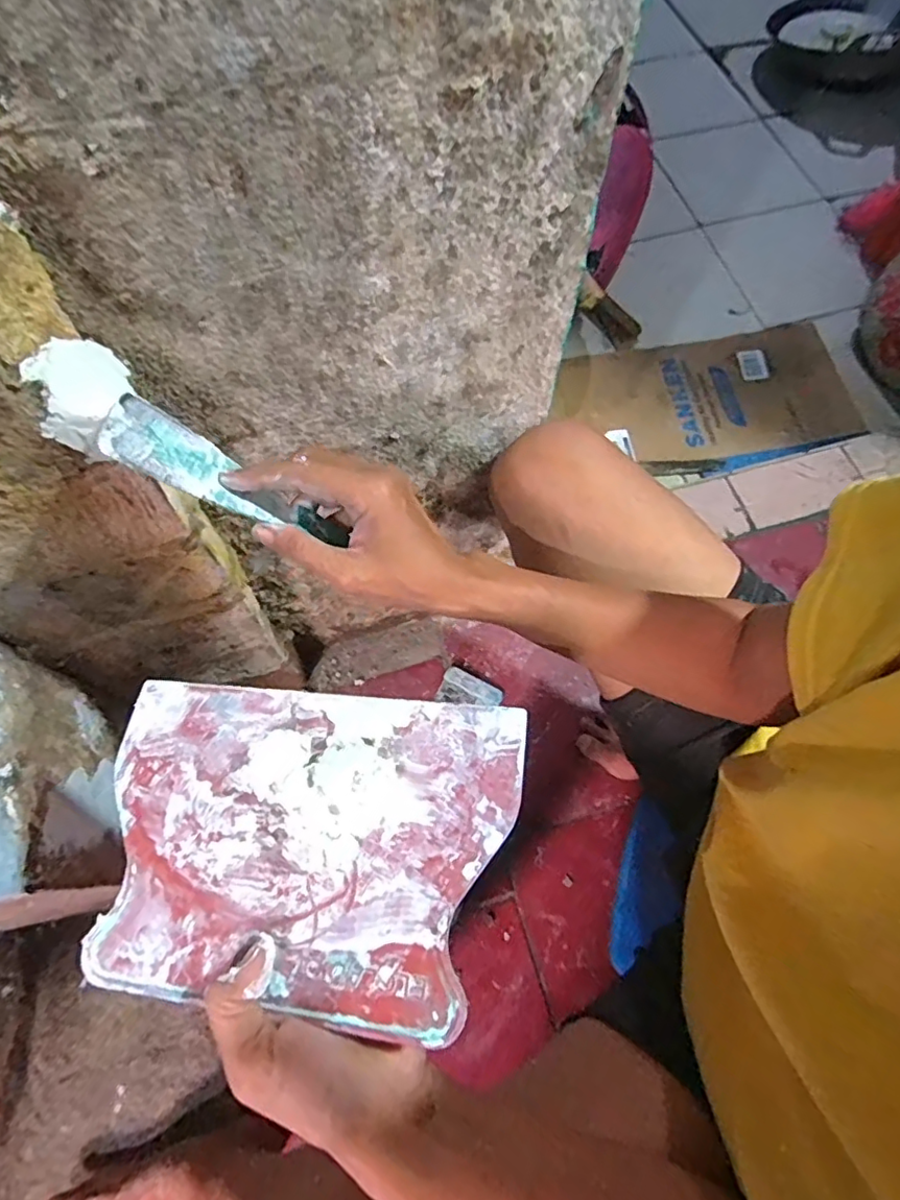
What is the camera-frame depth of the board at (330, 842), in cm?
28.1
